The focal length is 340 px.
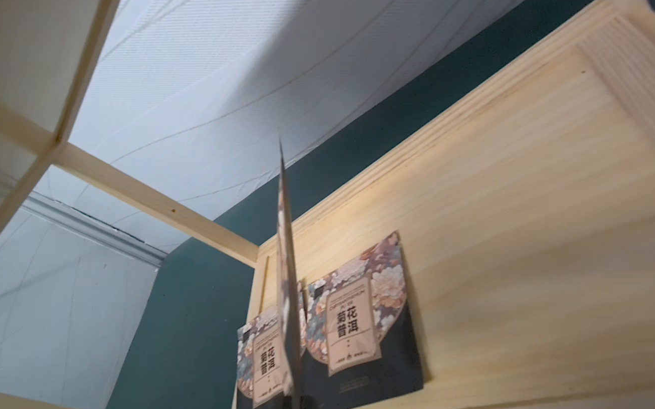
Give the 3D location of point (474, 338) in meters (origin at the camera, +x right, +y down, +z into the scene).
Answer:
(0.062, 0.055, 0.153)

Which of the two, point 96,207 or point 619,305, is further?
point 96,207

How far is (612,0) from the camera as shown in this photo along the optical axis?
0.18 meters

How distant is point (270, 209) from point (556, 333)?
1.102ft

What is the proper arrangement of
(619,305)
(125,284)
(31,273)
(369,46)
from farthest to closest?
(125,284)
(31,273)
(369,46)
(619,305)

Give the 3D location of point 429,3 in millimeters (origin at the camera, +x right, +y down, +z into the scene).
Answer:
(80, -153, 300)

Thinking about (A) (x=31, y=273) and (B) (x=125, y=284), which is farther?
(B) (x=125, y=284)

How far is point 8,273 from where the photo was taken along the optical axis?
54.6cm

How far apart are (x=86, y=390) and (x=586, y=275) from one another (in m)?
0.75

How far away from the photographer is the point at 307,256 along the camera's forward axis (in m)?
0.28

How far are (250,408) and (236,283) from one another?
180 millimetres

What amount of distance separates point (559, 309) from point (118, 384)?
0.66 meters

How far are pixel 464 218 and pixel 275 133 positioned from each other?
0.29 m

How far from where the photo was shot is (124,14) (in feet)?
1.07

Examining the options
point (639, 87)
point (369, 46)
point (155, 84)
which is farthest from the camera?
point (155, 84)

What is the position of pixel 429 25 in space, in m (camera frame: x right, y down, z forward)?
(0.084, -0.142, 0.313)

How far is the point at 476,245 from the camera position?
17.6 centimetres

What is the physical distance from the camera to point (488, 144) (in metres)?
0.20

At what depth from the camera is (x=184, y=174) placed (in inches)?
20.25

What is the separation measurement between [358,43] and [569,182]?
0.747 ft

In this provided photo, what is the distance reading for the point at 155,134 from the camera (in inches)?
17.82

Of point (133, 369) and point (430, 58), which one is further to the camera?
point (133, 369)

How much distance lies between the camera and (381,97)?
37.4 centimetres
